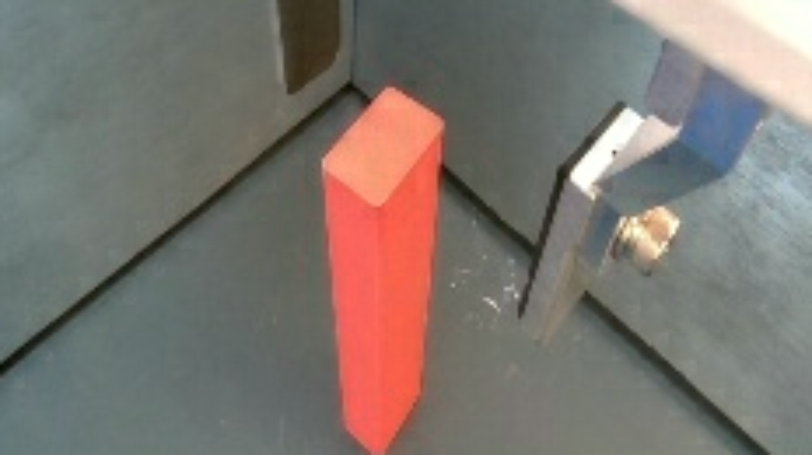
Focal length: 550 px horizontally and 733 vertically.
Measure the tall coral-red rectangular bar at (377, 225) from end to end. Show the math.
True size ≈ 15.0 cm
Edges: (360, 441), (388, 89)
Size in the image = √((388 - 360)² + (441 - 89)²) = 353 px
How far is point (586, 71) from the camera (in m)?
0.336
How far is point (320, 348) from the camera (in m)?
0.329
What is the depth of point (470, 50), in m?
0.376
